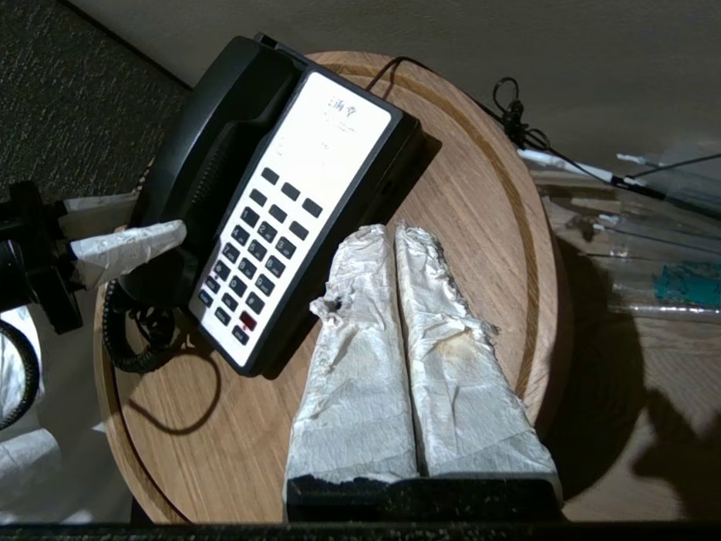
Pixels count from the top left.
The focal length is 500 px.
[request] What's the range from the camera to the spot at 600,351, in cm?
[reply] ~80.6 centimetres.
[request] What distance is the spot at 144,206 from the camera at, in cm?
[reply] ~35.4 centimetres.
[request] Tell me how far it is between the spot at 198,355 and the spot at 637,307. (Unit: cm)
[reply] ~67.3 centimetres.
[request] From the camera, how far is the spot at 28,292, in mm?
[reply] ~288 millimetres.
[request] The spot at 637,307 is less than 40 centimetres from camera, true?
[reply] No.
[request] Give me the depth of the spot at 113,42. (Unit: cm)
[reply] ~58.8 centimetres.
